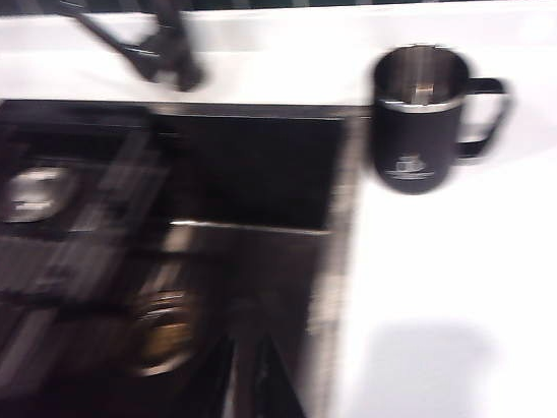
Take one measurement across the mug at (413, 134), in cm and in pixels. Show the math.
Real span ≈ 12.3 cm
Edge pixels: (384, 181), (462, 58)
Span in pixels = √((462 − 384)² + (181 − 58)²) = 146 px
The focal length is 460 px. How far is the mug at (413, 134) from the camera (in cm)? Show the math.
Distance = focal length × real span / span in pixels = 460 × 12.3 / 146 = 38.8 cm
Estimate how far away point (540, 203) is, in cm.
40.3
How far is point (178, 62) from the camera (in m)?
0.557
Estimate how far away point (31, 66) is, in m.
0.664
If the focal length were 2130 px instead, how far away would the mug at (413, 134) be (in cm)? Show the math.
Distance = focal length × real span / span in pixels = 2130 × 12.3 / 146 = 179.4 cm
